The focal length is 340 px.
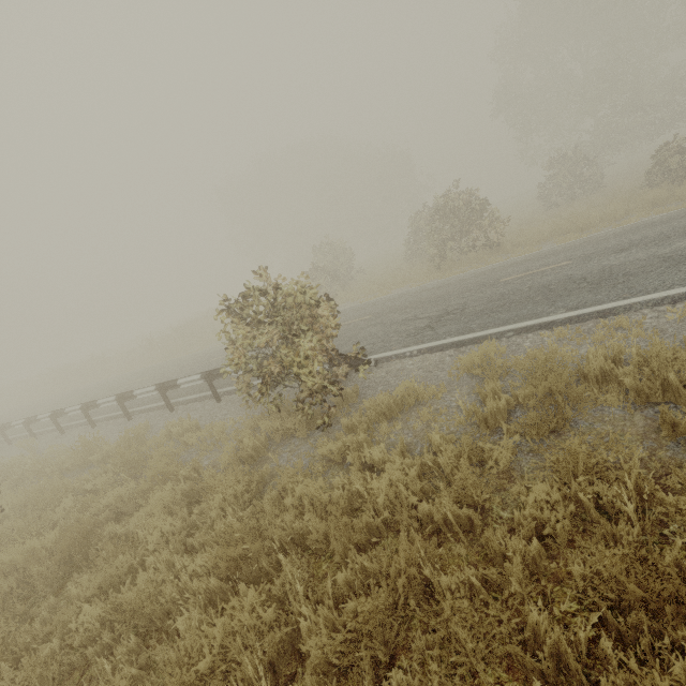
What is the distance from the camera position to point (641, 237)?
8.98m

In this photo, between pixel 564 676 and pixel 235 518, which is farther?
pixel 235 518

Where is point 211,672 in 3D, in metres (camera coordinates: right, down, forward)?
(-1.15, 2.89, 3.01)

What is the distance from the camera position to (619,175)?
26531 mm

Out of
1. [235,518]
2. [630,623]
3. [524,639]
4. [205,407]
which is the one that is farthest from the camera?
[205,407]

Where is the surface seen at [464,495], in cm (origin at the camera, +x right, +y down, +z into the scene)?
(125, 156, 351)

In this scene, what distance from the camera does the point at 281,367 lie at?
5.89 metres

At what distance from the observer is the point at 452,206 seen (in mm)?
16562

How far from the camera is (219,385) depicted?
35.2 feet

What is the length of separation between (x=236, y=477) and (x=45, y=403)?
23986mm

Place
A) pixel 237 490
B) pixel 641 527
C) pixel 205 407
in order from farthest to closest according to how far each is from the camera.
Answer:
pixel 205 407
pixel 237 490
pixel 641 527

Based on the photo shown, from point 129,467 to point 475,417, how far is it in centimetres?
674

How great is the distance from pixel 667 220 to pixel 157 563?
14.3 m

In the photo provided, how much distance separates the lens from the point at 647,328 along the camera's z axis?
531cm

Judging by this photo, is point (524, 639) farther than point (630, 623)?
Yes

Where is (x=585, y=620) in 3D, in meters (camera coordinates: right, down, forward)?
(1.72, 1.96, 2.43)

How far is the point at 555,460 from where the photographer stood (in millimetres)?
3299

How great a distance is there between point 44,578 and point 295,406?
4.13 m

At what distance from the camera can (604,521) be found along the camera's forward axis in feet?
9.18

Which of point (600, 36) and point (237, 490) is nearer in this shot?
point (237, 490)
